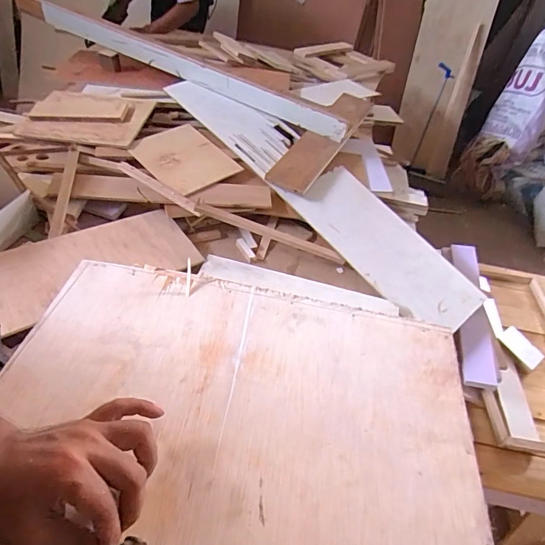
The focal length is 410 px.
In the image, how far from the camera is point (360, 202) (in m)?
1.12

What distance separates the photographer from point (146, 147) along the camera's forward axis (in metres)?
1.11

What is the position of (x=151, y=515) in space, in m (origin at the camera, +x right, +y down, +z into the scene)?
(-0.100, 0.199, 0.338)

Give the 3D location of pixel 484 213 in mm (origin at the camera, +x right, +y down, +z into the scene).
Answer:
(1221, -339, 2375)

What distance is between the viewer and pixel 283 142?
1.23 metres

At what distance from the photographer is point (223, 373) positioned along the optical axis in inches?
17.38

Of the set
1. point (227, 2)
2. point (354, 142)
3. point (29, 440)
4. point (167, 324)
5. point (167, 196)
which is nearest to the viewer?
point (29, 440)

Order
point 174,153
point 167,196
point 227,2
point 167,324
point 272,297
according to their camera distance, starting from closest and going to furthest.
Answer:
point 167,324 → point 272,297 → point 167,196 → point 174,153 → point 227,2

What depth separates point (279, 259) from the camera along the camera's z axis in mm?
1044

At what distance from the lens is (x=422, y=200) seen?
1.26 m

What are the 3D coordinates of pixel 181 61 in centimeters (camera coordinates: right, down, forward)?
(-28.5, -65.9, 128.7)

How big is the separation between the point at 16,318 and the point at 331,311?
596 mm

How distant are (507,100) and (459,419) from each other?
2554 mm

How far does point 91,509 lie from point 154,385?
0.14m

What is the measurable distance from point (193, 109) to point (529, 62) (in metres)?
1.97

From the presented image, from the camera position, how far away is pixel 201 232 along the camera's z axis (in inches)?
41.79

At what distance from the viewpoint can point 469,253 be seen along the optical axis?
1.26 meters

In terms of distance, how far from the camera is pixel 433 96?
2406 millimetres

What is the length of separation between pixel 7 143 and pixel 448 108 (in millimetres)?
2310

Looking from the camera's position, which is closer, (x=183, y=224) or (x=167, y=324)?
(x=167, y=324)

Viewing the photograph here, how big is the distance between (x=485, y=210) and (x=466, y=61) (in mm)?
808

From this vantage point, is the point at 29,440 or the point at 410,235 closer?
the point at 29,440

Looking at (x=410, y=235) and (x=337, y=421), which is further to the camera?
(x=410, y=235)
